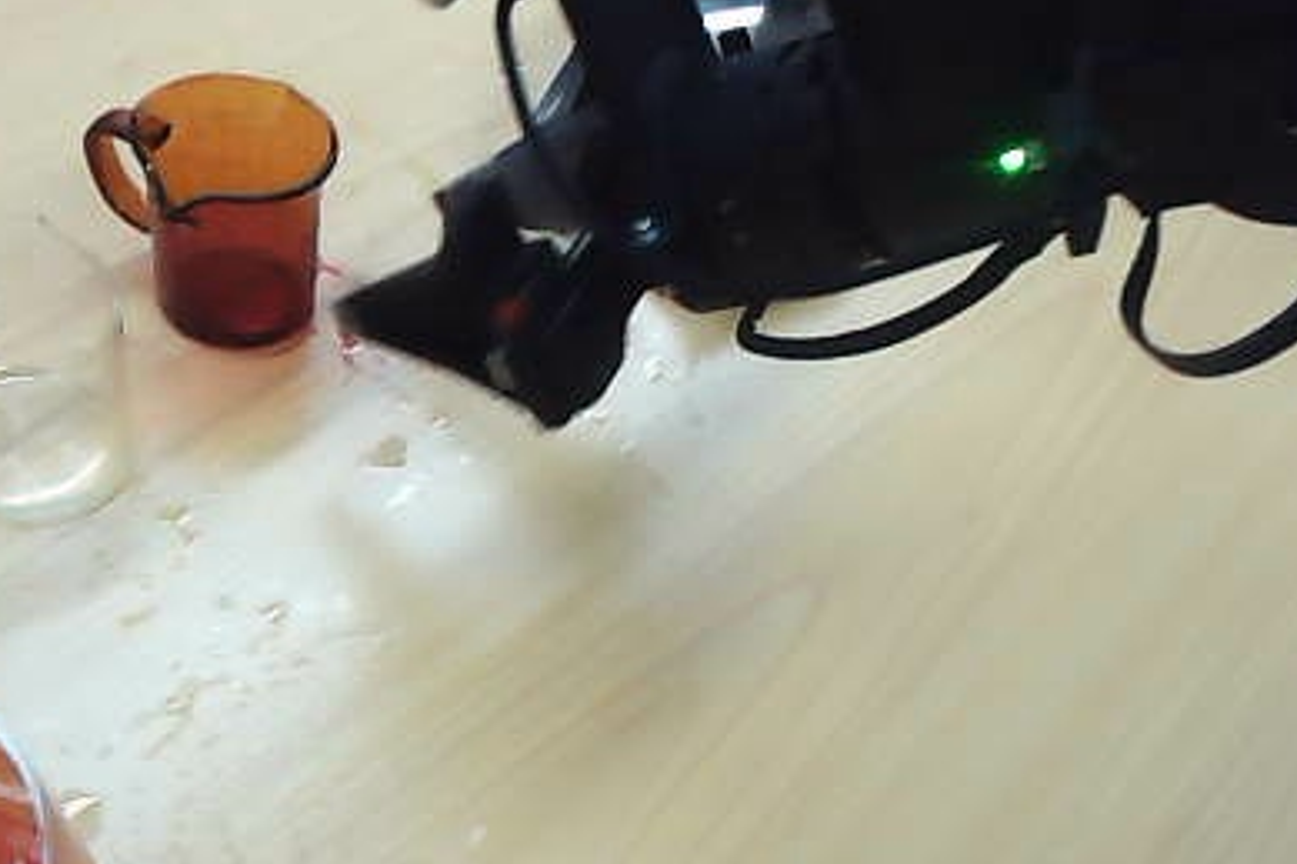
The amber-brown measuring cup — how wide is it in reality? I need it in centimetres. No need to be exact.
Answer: 6 cm
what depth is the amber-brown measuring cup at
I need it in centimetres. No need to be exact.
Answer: 46 cm
